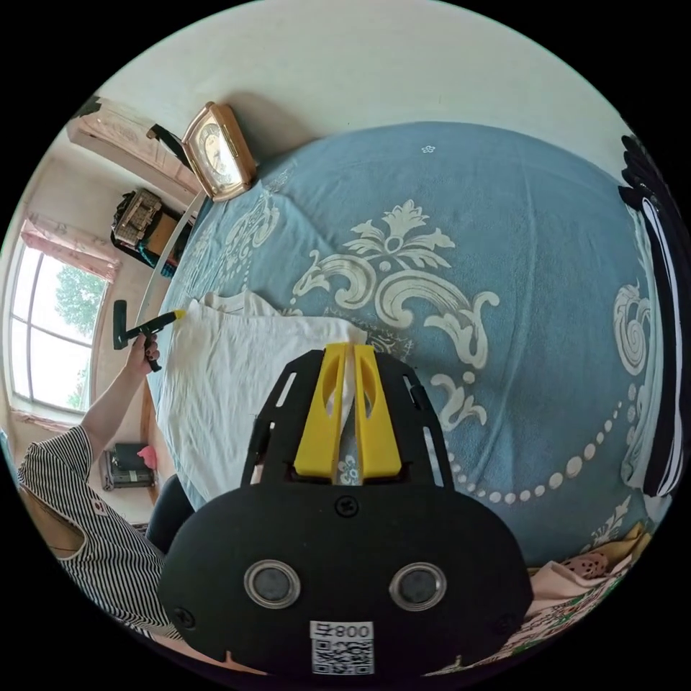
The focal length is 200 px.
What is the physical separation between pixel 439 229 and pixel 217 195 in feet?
4.112

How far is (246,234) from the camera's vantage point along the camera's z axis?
1.761 ft

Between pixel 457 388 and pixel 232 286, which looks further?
pixel 232 286

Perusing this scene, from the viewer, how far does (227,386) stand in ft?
1.303

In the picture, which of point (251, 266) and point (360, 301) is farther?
point (251, 266)

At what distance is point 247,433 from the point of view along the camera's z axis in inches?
13.26

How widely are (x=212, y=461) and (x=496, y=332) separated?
61.8cm

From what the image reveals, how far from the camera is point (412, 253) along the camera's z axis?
26.9 centimetres

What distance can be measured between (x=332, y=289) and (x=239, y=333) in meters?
0.244

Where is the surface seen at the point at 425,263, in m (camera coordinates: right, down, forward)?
(0.110, -0.126, 0.258)

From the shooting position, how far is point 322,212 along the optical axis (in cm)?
37.5

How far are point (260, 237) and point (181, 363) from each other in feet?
1.621

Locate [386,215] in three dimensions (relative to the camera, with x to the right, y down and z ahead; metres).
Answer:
(0.067, -0.237, 0.300)

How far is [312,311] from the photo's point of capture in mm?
337

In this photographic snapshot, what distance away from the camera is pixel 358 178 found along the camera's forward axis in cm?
35.0

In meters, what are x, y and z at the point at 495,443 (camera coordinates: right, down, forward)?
(0.169, 0.104, 0.181)

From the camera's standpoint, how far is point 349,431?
261 mm

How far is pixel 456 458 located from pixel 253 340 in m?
0.391

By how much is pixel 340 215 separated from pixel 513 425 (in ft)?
1.462

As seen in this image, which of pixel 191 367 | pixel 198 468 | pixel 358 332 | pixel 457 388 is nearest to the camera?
pixel 457 388

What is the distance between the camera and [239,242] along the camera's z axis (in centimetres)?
54.9

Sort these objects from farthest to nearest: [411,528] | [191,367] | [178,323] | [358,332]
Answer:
[178,323] → [191,367] → [358,332] → [411,528]

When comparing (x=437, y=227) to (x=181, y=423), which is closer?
(x=437, y=227)
